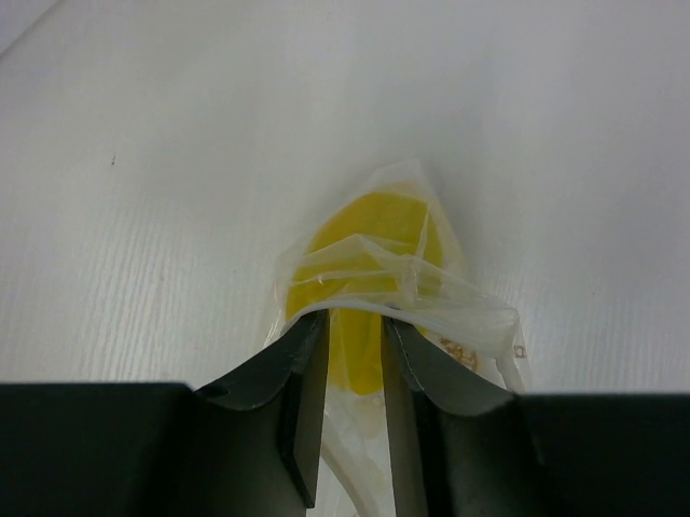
**How much more must the gripper move forward for its fingers to be level with the yellow fake food (cm)? Roughly is fine.**
about 5 centimetres

**How far would my fingertips travel in a straight line to get to the bag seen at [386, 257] (cm)? Roughly is fine.**
about 3 centimetres

**Left or right: which way must the jaws travel to line up with the yellow fake food?**
right

